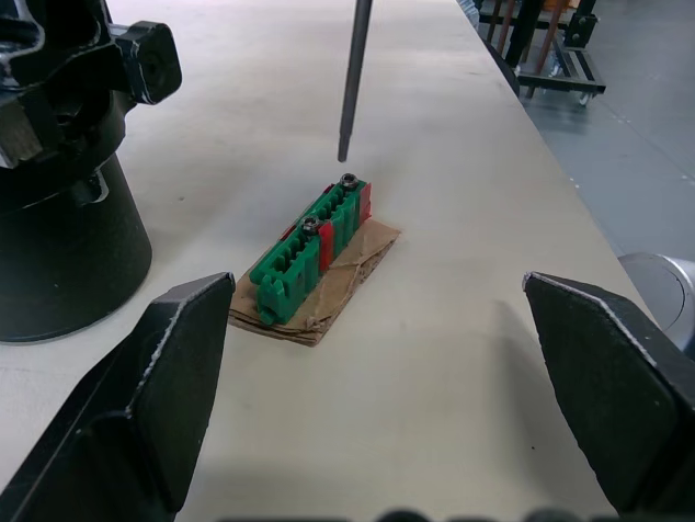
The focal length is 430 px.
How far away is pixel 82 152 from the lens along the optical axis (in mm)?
82

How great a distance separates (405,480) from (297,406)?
1.01 inches

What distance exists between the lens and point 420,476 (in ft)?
0.27

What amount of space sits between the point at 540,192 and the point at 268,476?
12.4cm

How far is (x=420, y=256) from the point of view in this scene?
0.12 meters

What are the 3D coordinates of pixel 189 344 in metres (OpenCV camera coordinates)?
(-0.026, 0.014, 0.072)

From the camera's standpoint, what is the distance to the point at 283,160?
0.16m

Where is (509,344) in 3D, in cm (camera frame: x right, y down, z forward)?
(3.9, 2.0, 10.3)

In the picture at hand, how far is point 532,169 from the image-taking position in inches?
6.29

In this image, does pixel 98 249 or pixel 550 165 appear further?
pixel 550 165

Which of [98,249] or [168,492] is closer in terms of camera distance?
[168,492]

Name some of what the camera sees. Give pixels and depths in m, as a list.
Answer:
- small green screw block [312,247]: 0.104 m

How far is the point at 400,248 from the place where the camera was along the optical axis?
12.7 centimetres

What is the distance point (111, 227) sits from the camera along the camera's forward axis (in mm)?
100

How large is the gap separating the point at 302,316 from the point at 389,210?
0.05 metres

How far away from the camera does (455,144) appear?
0.17 m

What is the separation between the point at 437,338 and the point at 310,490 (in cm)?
4.5

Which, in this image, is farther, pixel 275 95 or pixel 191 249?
pixel 275 95
